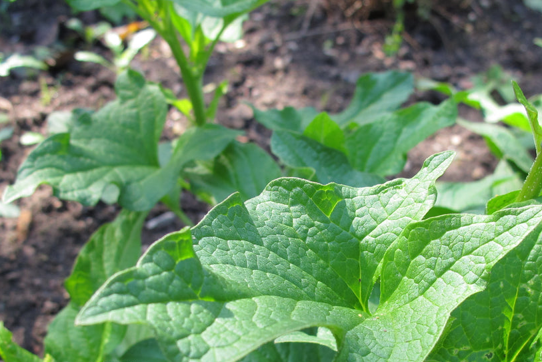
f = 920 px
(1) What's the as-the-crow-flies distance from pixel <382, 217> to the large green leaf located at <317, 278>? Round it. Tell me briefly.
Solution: distance from pixel <382, 217> to the large green leaf located at <317, 278> is roughly 2 centimeters
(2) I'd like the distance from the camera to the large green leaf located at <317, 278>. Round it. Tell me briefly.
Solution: The distance from the camera to the large green leaf located at <317, 278> is 22 centimeters.
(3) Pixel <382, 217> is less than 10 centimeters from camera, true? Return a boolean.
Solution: False
